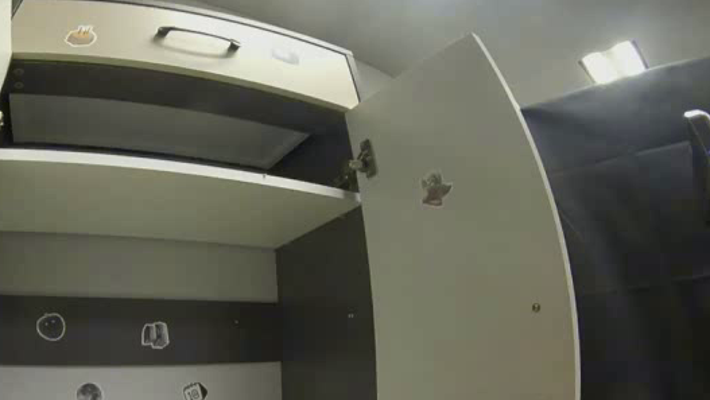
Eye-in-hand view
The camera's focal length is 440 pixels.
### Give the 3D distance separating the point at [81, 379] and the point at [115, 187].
32.9 cm.

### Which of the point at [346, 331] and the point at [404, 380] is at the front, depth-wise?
The point at [404, 380].

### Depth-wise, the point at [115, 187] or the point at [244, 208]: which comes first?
The point at [115, 187].

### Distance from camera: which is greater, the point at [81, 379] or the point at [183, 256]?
The point at [183, 256].

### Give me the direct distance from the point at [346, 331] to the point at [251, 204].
23.8 cm.

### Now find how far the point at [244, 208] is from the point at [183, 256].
17.9 cm.

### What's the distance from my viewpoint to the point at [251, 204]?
57.2 cm.

